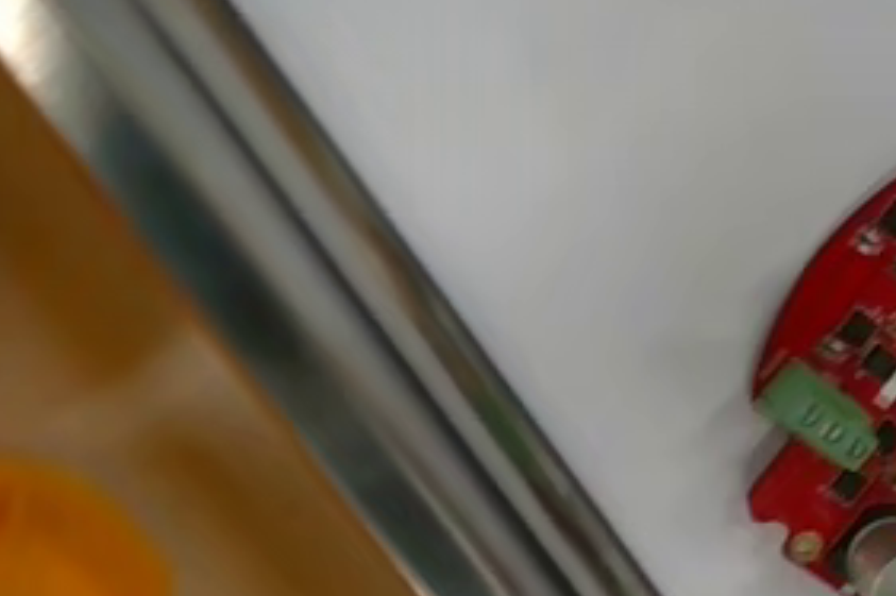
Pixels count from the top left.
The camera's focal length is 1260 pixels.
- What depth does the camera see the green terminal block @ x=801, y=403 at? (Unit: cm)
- 20.7 cm, roughly.
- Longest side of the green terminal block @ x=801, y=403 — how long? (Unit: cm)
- Around 2.1 cm long.
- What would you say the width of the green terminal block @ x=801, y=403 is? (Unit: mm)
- Looks like 10 mm.
